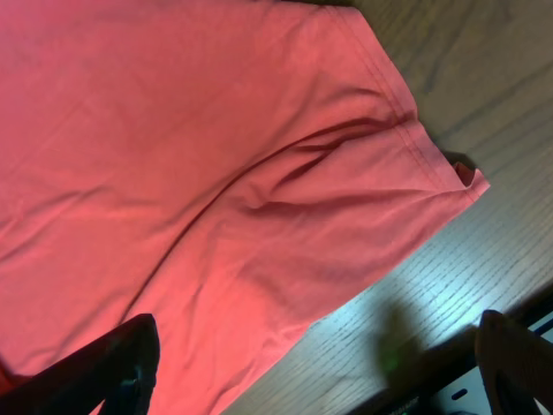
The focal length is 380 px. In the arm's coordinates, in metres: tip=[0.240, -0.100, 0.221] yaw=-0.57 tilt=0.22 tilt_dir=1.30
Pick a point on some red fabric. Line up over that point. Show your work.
Red fabric: pixel (204, 178)
Spot straight below the gripper: (334, 189)
Error right in the picture ≈ -0.114 m
Error up in the picture ≈ 0.008 m
Picture right, in the arm's axes = (cos(yaw), sin(yaw)) = (cos(-0.57), sin(-0.57)) = (0.842, -0.540)
Picture up, in the arm's axes = (-sin(yaw), cos(yaw)) = (0.540, 0.842)
Move = error right × picture right + error up × picture up = -0.114 × (0.842, -0.540) + 0.008 × (0.540, 0.842) = (-0.092, 0.068) m
Target = tip + move = (0.240, -0.100) + (-0.092, 0.068) = (0.148, -0.032) m
Distance to move = √((-0.092)² + 0.068²) = 0.114 m
Already lined up (within 0.02 m)? 0.114 ≥ 0.02, so no
